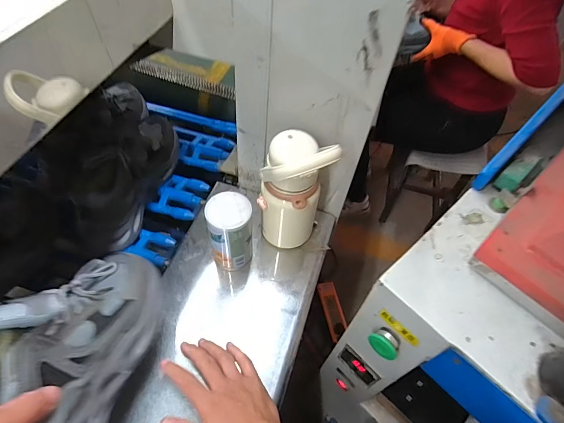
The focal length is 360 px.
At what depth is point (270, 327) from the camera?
1008 mm

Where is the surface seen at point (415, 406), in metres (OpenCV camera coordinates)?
(0.235, 0.342, 0.635)

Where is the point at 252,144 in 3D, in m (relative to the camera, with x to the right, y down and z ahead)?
(-0.049, -0.111, 0.595)

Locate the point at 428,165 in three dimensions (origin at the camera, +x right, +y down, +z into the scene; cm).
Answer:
(47.1, -14.8, 116.8)

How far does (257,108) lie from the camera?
534 millimetres

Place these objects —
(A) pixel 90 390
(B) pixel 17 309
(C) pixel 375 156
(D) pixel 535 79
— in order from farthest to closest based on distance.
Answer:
(C) pixel 375 156
(D) pixel 535 79
(A) pixel 90 390
(B) pixel 17 309

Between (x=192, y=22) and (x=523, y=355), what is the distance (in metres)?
0.544

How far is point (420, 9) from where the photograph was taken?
106.3 cm

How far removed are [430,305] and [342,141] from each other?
0.834 ft

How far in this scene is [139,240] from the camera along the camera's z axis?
0.638 meters

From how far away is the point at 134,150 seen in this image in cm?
60.6

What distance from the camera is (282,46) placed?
447 mm

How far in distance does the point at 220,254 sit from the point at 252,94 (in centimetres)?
24.5

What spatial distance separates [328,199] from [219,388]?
34.7 cm

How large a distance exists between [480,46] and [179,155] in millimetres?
766

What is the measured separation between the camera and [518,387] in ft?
1.180

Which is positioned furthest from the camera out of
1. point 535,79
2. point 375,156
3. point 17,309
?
point 375,156

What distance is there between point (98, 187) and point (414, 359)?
0.510m

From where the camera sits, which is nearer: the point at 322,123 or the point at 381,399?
the point at 322,123

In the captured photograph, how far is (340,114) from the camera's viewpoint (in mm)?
495

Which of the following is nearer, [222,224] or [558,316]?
[558,316]

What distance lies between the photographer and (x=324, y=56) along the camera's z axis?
43.8cm

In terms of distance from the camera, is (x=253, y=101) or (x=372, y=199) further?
(x=372, y=199)
